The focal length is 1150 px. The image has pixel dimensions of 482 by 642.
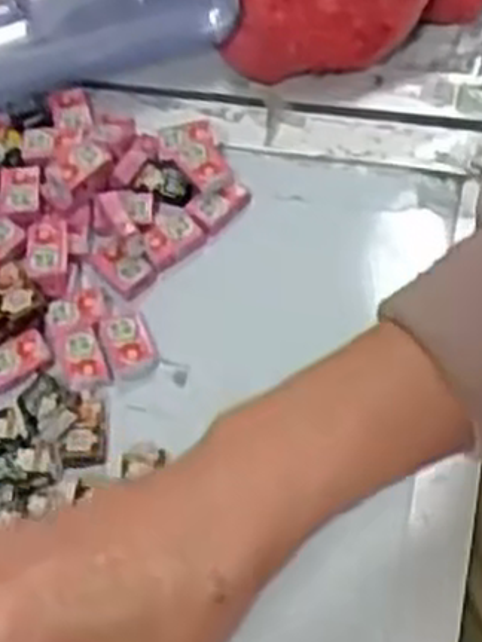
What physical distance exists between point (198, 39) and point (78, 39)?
55mm

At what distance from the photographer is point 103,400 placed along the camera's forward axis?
0.466 meters

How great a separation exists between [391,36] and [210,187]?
0.355 feet

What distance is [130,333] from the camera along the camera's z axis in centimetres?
47.2

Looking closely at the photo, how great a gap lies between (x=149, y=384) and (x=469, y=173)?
0.551 ft

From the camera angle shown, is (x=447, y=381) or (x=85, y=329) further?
(x=85, y=329)

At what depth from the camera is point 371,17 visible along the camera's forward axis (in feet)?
1.676

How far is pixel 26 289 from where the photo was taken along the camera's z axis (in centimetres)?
47.8

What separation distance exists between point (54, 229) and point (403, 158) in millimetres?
155

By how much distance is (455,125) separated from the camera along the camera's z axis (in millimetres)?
513

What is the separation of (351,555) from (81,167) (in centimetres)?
19.9

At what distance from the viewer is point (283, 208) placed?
505 millimetres

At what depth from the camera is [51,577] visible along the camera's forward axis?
31.5 cm

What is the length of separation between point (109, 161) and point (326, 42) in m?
0.110

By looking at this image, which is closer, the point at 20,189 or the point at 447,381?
the point at 447,381

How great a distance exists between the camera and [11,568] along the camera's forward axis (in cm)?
31.9

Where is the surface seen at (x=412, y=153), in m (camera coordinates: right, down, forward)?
(0.077, -0.074, 0.508)

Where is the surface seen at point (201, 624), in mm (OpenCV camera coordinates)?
(-11, 84, 319)

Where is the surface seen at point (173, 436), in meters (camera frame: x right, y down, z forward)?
(-0.026, 0.046, 0.460)

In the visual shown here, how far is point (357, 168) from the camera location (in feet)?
1.673
